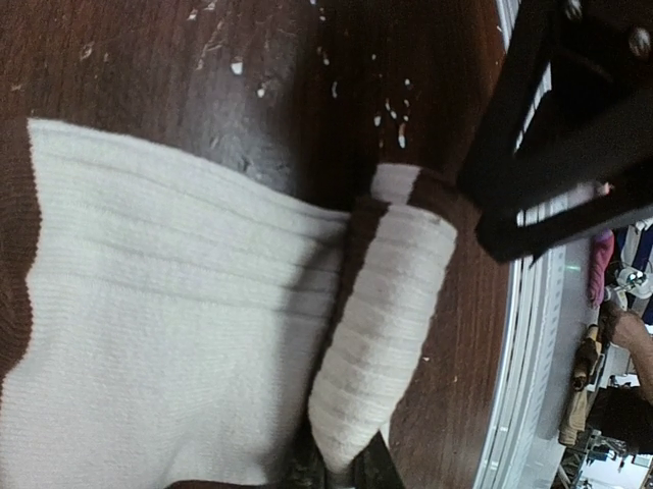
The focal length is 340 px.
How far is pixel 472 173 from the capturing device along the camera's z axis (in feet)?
0.25

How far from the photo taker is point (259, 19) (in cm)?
7.3

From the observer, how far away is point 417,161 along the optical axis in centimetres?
11.7

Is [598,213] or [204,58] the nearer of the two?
[204,58]

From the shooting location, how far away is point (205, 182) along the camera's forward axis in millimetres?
69

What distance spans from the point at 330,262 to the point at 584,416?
0.54 metres

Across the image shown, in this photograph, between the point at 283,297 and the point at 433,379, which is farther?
the point at 433,379

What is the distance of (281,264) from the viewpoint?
0.08m

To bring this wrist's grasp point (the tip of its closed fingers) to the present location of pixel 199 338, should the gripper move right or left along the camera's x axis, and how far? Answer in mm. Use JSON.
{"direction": "left", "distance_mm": 30}

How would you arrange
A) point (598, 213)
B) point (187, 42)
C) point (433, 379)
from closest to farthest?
point (187, 42), point (598, 213), point (433, 379)

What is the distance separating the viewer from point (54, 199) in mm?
48

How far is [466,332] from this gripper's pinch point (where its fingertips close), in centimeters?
8.8

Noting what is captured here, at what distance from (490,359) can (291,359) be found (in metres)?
0.14

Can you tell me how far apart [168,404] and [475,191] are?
0.278 feet

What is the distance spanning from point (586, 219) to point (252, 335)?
0.11m

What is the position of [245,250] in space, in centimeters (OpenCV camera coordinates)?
(-2.0, -0.1, 7.5)

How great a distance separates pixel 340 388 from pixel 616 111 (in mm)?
89

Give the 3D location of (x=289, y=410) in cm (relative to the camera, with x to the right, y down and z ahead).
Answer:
(-1.2, 4.0, 8.2)

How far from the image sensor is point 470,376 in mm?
164

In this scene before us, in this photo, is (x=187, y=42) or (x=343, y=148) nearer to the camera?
(x=187, y=42)

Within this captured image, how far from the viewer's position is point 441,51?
125 mm

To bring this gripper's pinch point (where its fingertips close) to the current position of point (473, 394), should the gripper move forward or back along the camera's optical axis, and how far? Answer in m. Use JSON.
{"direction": "forward", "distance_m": 0.077}

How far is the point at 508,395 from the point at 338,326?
0.20 metres

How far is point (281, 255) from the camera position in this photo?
0.08 m

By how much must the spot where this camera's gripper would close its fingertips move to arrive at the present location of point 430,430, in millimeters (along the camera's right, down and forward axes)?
(43, 30, 50)

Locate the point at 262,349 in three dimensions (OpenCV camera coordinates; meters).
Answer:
(-0.017, 0.023, 0.078)

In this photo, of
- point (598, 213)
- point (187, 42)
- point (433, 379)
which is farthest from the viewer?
point (433, 379)
